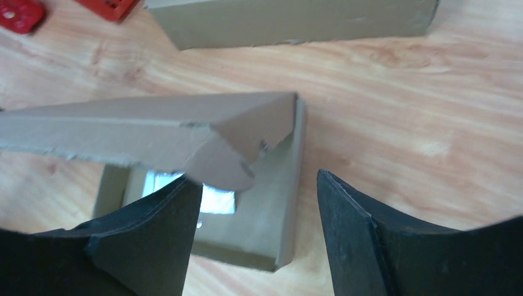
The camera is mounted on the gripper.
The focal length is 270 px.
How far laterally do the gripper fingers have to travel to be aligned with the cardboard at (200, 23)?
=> 5.3 centimetres to the left
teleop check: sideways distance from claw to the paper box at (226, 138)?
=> 0.8 centimetres to the left
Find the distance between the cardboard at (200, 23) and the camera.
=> 26.5 centimetres
